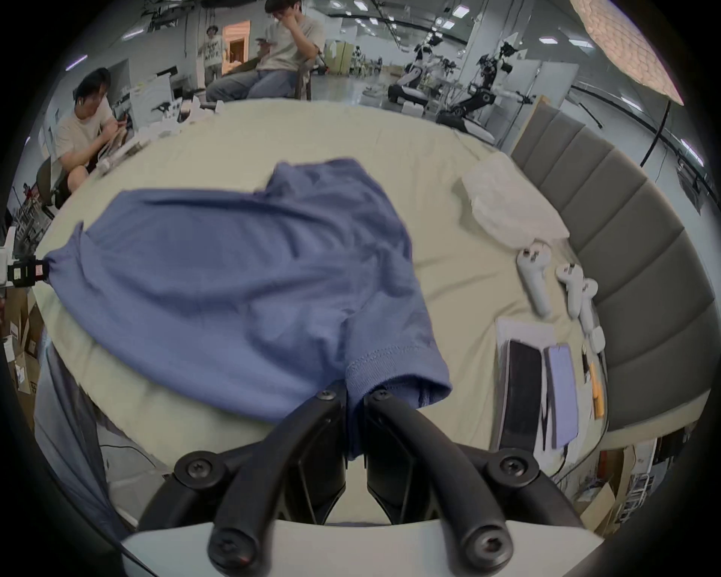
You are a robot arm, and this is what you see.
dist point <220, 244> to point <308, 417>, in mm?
234mm
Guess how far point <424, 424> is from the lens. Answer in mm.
63mm
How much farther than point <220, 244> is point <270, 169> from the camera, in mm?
110mm
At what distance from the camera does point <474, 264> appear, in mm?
289mm
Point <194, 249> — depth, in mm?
208mm
